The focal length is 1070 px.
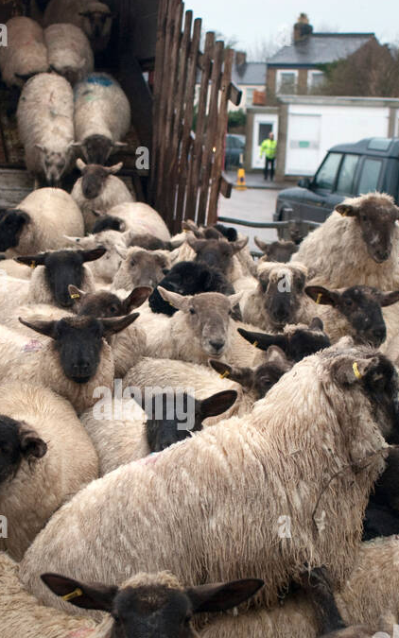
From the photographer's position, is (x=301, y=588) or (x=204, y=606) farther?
(x=301, y=588)

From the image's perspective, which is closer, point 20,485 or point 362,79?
point 20,485

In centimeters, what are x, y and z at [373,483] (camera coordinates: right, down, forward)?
(70, 66, 426)

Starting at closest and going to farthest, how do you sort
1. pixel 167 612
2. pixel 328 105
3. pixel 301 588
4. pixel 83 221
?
pixel 167 612
pixel 301 588
pixel 83 221
pixel 328 105

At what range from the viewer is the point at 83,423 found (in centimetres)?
563

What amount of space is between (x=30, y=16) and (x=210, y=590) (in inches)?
542

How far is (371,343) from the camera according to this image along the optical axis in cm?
660

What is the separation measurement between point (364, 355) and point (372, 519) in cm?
80

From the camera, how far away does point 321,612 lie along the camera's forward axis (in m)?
3.68

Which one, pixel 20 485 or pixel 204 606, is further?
pixel 20 485

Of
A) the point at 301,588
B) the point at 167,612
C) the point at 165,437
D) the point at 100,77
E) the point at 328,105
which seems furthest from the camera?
the point at 328,105

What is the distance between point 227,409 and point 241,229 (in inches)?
940

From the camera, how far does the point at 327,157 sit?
1760 cm

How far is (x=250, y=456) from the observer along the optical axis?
393 centimetres

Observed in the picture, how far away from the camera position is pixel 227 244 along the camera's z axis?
8.36 metres

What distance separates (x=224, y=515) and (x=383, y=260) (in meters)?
4.10

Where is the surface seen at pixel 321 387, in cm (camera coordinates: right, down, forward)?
(46, 26, 404)

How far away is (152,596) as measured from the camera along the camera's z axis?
309cm

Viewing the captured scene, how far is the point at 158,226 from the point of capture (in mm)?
10419

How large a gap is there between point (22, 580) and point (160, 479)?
0.73 meters

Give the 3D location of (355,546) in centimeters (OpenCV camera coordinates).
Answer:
(58, 85, 397)

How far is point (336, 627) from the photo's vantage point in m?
3.60

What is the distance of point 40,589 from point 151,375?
2.33m
